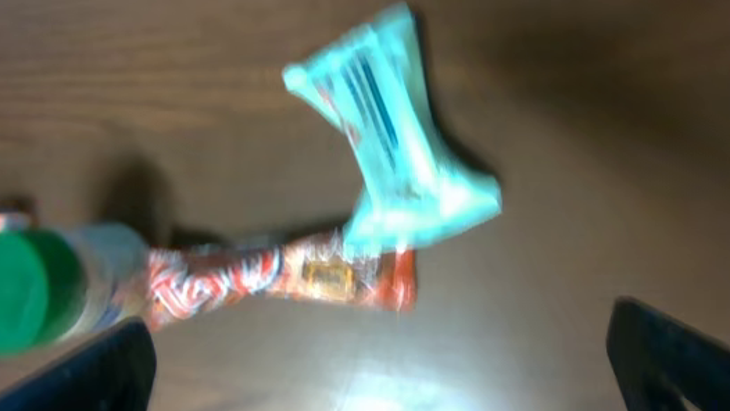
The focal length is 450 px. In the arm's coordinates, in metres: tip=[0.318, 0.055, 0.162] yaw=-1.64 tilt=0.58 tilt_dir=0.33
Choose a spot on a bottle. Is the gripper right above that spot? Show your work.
Bottle: pixel (50, 285)
Where the gripper would land: (443, 272)
Offset right in the image: about -0.198 m
Offset up in the image: about -0.008 m
Image right, in the arm's axes = (cos(yaw), sin(yaw)) = (cos(-1.64), sin(-1.64)) = (-0.069, -0.998)
Image up, in the arm's axes = (-sin(yaw), cos(yaw)) = (0.998, -0.069)
Move = offset right * image right + offset up * image up = -0.198 * (-0.069, -0.998) + (-0.008) * (0.998, -0.069) = (0.006, 0.198) m
New position = tip + move = (0.318, 0.055) + (0.006, 0.198) = (0.324, 0.253) m
Length of the move = sqrt(0.006^2 + 0.198^2) = 0.198 m
Lined up (within 0.02 m)? 0.198 >= 0.02, so no
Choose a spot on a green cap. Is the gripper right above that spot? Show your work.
Green cap: pixel (20, 275)
Where the gripper would land: (443, 272)
Offset right in the image: about -0.213 m
Offset up in the image: about -0.003 m
Image right, in the arm's axes = (cos(yaw), sin(yaw)) = (cos(-1.64), sin(-1.64)) = (-0.069, -0.998)
Image up, in the arm's axes = (-sin(yaw), cos(yaw)) = (0.998, -0.069)
Move = offset right * image right + offset up * image up = -0.213 * (-0.069, -0.998) + (-0.003) * (0.998, -0.069) = (0.012, 0.213) m
New position = tip + move = (0.318, 0.055) + (0.012, 0.213) = (0.330, 0.268) m
Length of the move = sqrt(0.012^2 + 0.213^2) = 0.213 m
Lined up (within 0.02 m)? 0.213 >= 0.02, so no
